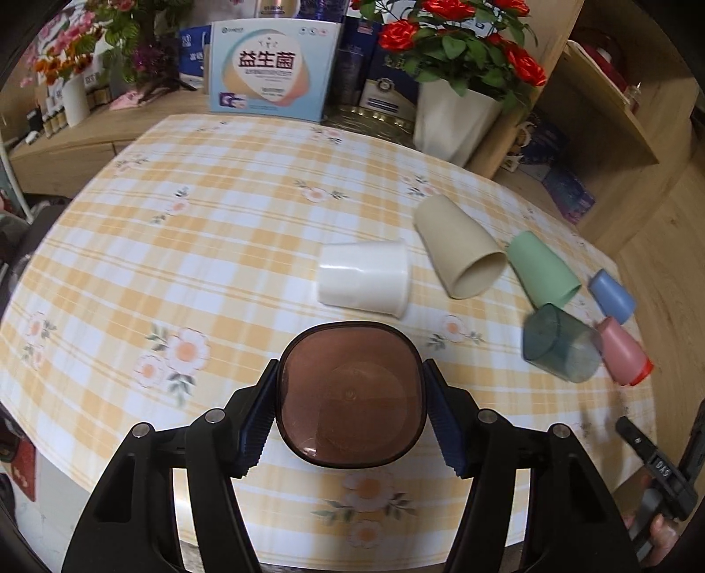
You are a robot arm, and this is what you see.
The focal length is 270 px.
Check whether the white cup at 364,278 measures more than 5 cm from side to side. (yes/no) Yes.
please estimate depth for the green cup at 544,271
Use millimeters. 269 mm.
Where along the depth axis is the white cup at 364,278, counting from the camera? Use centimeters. 19.8 cm.
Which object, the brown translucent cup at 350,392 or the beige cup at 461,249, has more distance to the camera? The beige cup.
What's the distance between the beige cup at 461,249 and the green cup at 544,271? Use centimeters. 14.0 cm.
